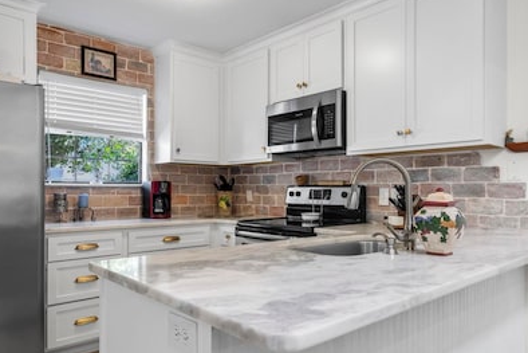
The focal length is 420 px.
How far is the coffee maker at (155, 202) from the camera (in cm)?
365.6
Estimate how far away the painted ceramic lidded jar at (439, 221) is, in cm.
153.6
